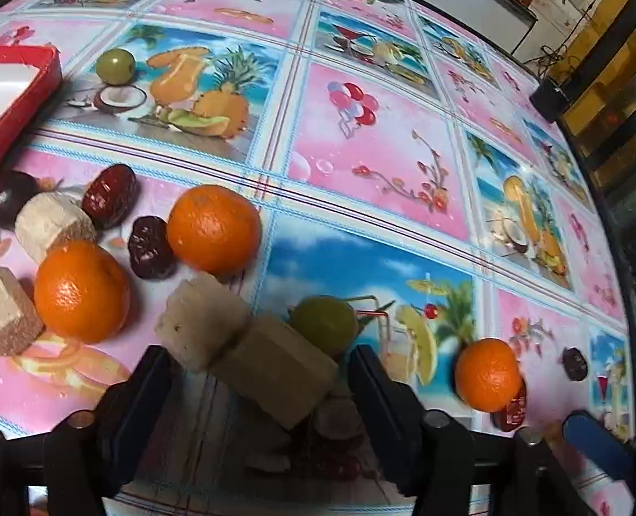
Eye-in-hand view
Which of point (285,147) and point (300,370) is at the front, depth-wise?
=> When point (285,147) and point (300,370) are compared by distance to the camera, the closer is point (300,370).
what depth is point (531,246) at
=> Point (531,246) sits 244 millimetres from the camera.
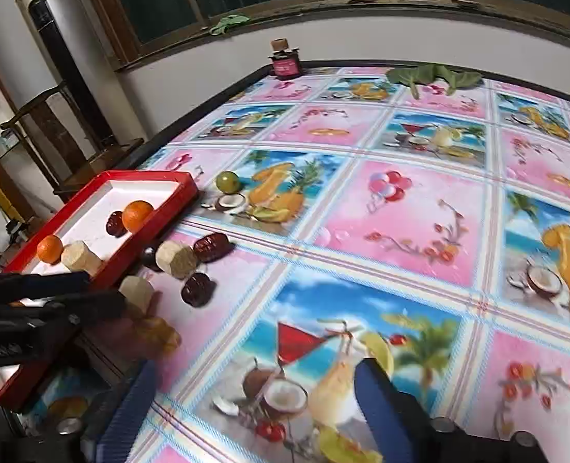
Which of point (296,12) and point (512,158) is at the front, depth-wise?
=> When point (296,12) and point (512,158) are compared by distance to the camera, the closer is point (512,158).
what depth is point (409,175) at
=> Point (409,175) sits 287 millimetres from the camera.
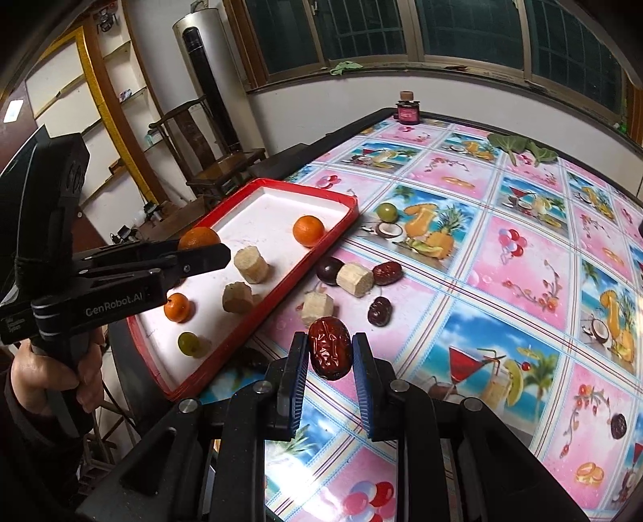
Which of point (221,394) and point (204,98) is at the front, depth-wise?
=> When point (221,394) and point (204,98) are compared by distance to the camera, the closer is point (221,394).
what depth is point (235,75) at
=> Point (235,75) sits 1346 millimetres from the camera.
